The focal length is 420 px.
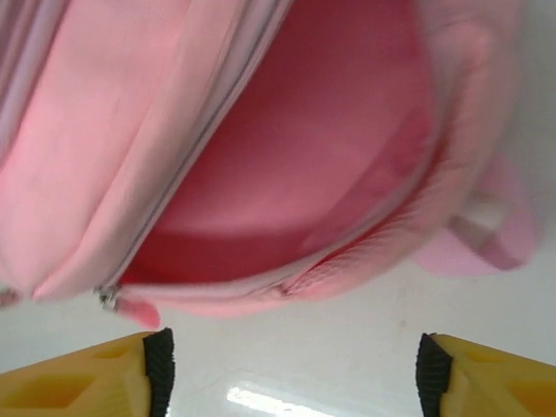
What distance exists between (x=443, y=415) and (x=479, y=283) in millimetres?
137

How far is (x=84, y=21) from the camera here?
0.109 meters

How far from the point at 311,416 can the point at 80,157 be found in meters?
0.185

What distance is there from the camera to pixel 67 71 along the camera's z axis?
0.114m

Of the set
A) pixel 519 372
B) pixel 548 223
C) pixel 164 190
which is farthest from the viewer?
pixel 548 223

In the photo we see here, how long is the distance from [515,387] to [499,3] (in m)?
0.205

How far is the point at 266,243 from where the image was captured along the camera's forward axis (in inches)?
9.40

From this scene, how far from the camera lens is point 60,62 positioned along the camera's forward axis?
0.114 metres

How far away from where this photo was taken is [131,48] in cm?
10.8

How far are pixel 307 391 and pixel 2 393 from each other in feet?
0.624

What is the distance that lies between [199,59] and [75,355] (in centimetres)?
7.2

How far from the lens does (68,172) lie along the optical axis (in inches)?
4.85

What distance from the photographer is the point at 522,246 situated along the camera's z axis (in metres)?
0.193

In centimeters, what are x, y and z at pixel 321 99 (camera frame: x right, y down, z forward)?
(2.5, -6.3, 23.8)

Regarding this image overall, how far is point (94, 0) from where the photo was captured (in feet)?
0.353

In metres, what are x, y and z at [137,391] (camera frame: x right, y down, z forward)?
(-0.026, 0.034, 0.077)

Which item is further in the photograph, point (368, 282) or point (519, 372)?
point (368, 282)

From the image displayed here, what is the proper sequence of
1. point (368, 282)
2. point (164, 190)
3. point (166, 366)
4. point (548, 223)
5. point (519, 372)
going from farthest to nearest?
point (368, 282)
point (548, 223)
point (164, 190)
point (166, 366)
point (519, 372)

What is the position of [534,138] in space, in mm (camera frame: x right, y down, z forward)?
(124, -34, 195)

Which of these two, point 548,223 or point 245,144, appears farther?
point 245,144

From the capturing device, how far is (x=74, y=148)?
120mm

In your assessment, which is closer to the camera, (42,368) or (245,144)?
(42,368)
